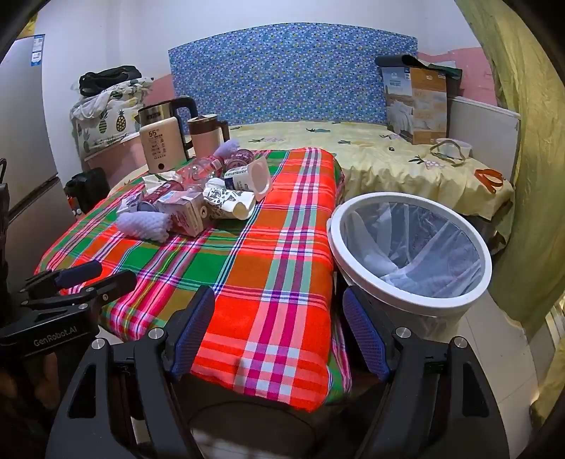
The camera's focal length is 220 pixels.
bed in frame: Yes
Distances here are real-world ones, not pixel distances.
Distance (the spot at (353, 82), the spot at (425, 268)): 58.7 inches
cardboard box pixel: (417, 106)
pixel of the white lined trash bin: (410, 254)
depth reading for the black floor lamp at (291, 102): Can't see any black floor lamp
